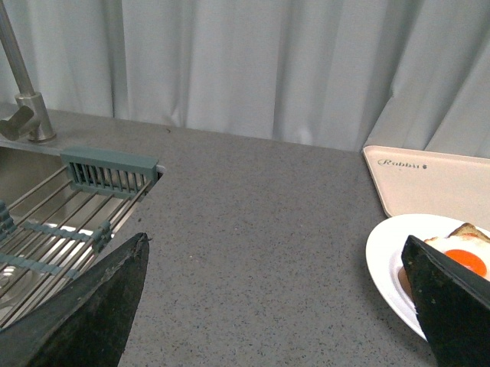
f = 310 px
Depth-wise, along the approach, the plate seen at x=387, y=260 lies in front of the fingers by 20.5 centimeters.
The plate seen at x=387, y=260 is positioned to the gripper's right.
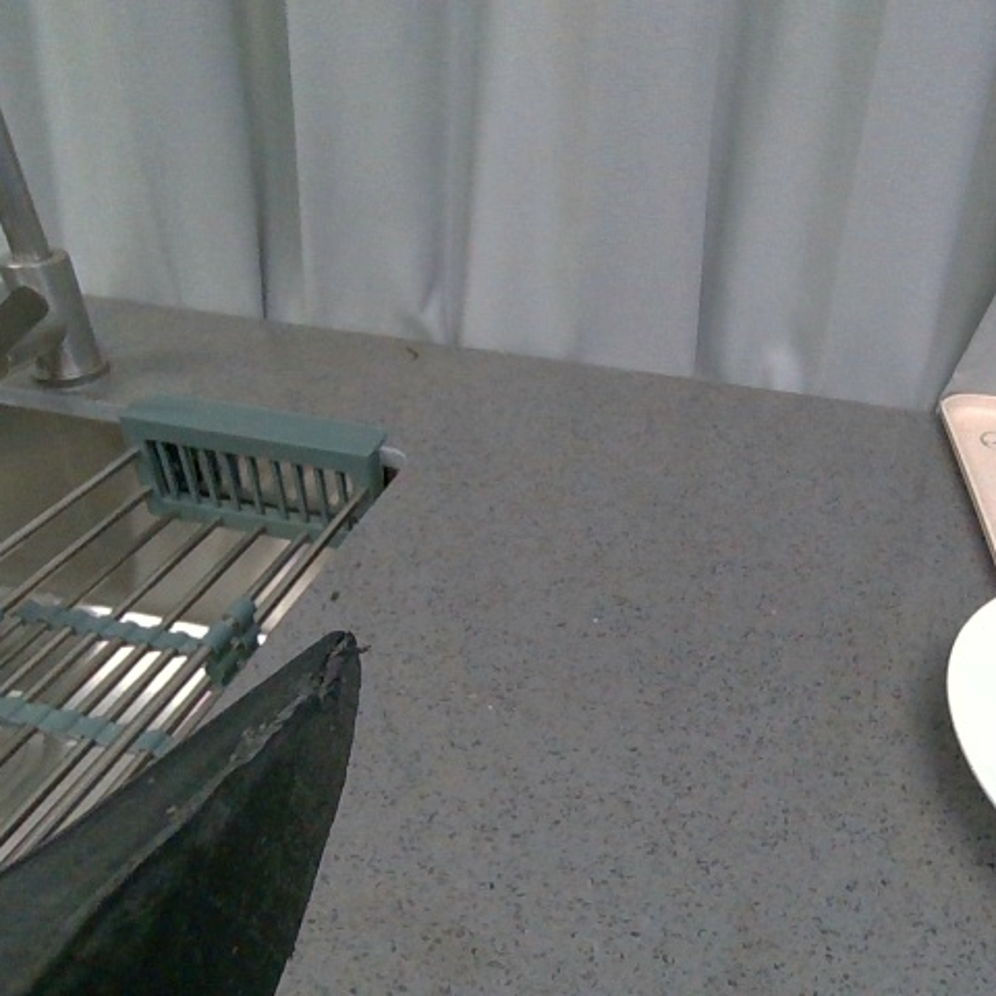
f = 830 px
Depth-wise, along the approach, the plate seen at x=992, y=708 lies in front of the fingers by 20.0 centimeters.
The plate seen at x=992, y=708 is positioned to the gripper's right.
